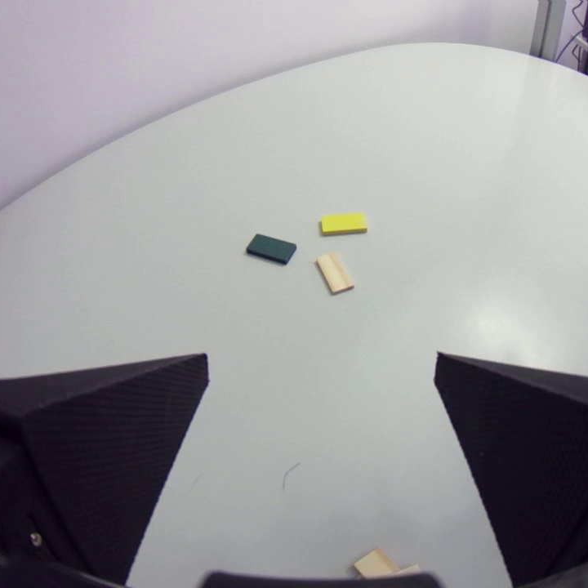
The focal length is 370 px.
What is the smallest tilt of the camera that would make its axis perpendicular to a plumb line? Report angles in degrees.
54

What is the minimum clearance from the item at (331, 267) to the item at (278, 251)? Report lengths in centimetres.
2.4

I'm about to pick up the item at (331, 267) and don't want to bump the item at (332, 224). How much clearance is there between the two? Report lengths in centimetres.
2.8

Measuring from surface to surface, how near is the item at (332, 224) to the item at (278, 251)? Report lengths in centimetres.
3.2

